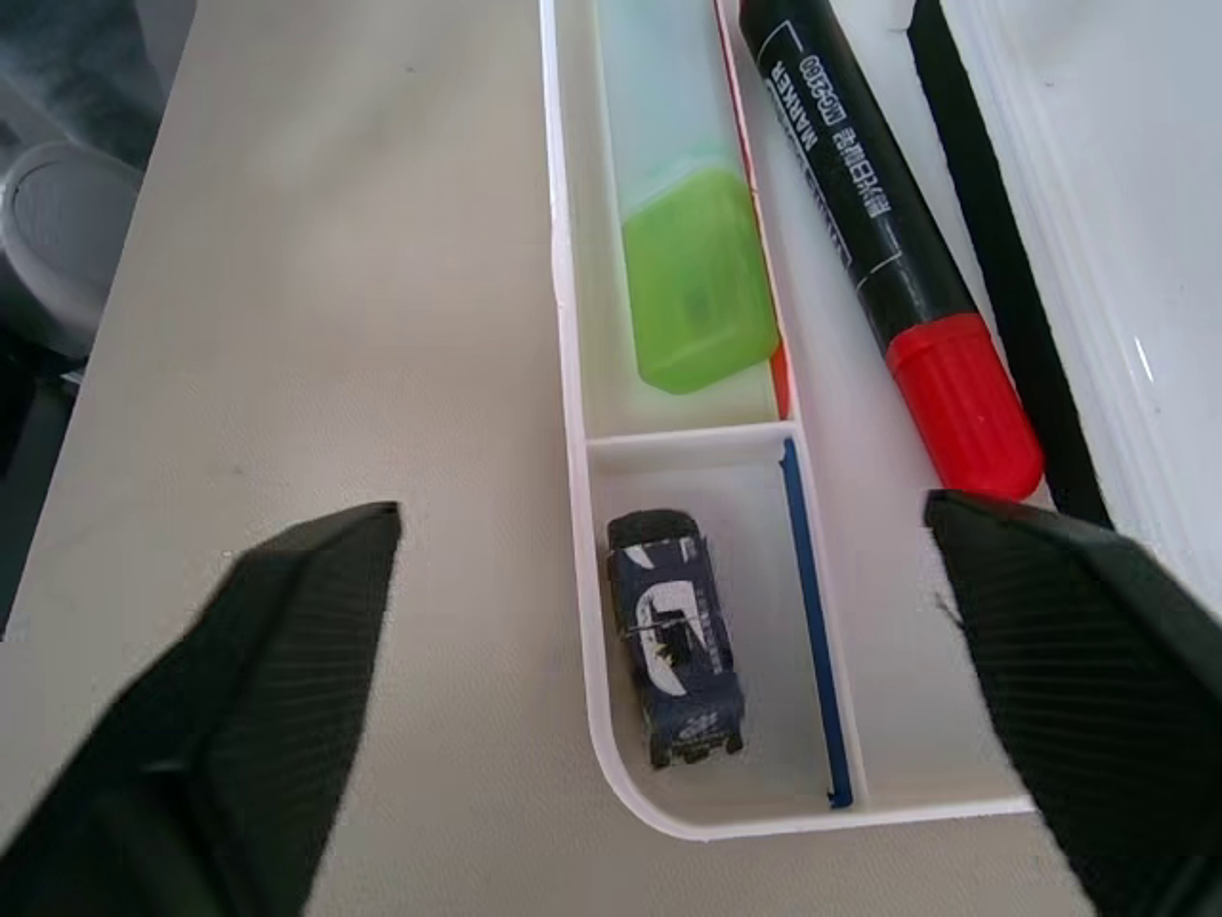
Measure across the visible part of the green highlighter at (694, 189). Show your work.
True span ≈ 2.7 cm
Edge pixels: (617, 199), (746, 184)
Apparent span = sqrt((746 - 617)^2 + (199 - 184)^2) = 130 px
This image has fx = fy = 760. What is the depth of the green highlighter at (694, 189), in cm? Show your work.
Depth = focal length * true span / apparent span = 760 * 2.7 / 130 = 15.8 cm
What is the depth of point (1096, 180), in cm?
14.5
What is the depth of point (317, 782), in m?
0.07
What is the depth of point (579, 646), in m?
0.14
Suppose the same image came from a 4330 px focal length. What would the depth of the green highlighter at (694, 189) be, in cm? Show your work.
Depth = focal length * true span / apparent span = 4330 * 2.7 / 130 = 89.9 cm
